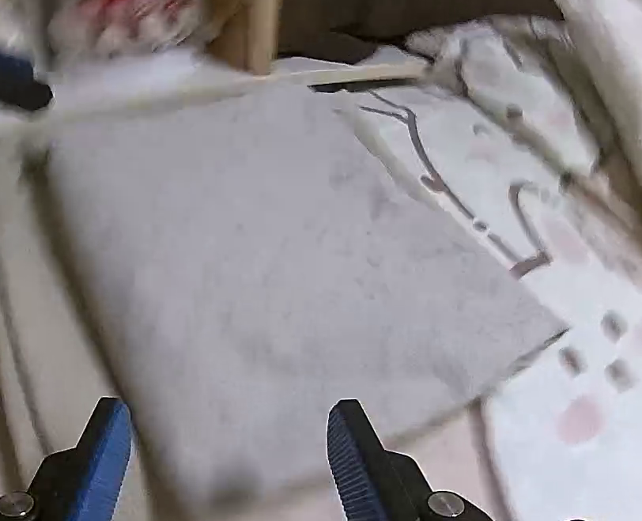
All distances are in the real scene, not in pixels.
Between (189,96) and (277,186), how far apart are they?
20.1 cm

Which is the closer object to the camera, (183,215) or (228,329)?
(228,329)

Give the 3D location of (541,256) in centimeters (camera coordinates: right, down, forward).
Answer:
(19.6, -0.5, 40.0)

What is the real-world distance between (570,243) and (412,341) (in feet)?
0.852

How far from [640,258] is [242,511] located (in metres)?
0.474

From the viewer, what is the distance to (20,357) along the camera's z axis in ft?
0.574

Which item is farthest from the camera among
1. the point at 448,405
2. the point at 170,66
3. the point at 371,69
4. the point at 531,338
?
the point at 371,69

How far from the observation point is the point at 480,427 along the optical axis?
0.252 meters

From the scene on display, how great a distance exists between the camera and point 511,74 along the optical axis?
0.576 meters

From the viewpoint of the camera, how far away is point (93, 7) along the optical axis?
426 mm

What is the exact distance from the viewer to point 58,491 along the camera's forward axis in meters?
0.065

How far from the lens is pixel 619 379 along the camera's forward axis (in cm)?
30.8

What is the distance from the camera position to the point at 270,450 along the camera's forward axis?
19.6 cm

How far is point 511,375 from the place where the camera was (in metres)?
0.286

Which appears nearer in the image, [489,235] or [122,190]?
[122,190]

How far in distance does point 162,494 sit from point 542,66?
0.646 meters

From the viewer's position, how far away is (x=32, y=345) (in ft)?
0.596

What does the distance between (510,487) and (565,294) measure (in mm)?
196

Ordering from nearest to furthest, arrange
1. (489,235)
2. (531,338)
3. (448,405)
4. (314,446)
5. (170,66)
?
(314,446)
(448,405)
(531,338)
(489,235)
(170,66)

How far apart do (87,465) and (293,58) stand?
56.0 cm

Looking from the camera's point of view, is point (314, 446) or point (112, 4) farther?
point (112, 4)

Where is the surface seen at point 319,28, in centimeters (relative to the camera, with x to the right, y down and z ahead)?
(0.8, -28.7, 56.0)

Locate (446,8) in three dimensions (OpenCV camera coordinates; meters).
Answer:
(0.201, -0.373, 0.645)
